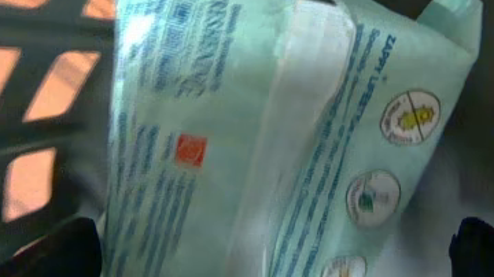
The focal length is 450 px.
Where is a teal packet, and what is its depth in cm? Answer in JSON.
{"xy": [288, 87], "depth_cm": 8.4}
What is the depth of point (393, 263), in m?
0.115
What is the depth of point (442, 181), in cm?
10.8
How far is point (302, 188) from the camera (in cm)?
9.2
